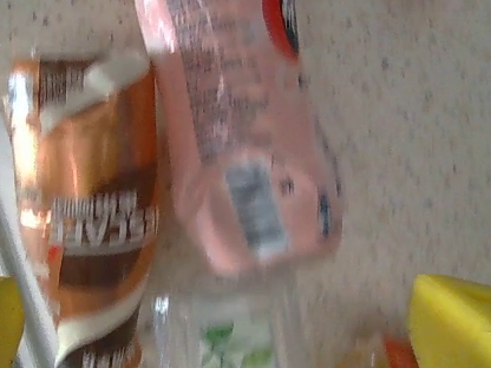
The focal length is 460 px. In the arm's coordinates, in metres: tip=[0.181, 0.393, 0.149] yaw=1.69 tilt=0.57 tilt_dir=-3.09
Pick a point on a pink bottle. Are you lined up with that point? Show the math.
Pink bottle: at (256, 194)
Spot straight below the gripper: (204, 242)
Offset right in the picture ≈ 0.019 m
Offset up in the picture ≈ 0.018 m
Picture right, in the arm's axes = (cos(yaw), sin(yaw)) = (cos(1.69), sin(1.69)) = (-0.119, 0.993)
Picture up, in the arm's axes = (-sin(yaw), cos(yaw)) = (-0.993, -0.119)
Move = offset right * picture right + offset up * picture up = 0.019 * (-0.119, 0.993) + 0.018 * (-0.993, -0.119) = (-0.020, 0.017) m
Goal = tip + move = (0.181, 0.393) + (-0.020, 0.017) = (0.161, 0.410) m
Length of the move = sqrt((-0.020)^2 + 0.017^2) = 0.026 m
Lined up (within 0.02 m)? 0.026 >= 0.02, so no
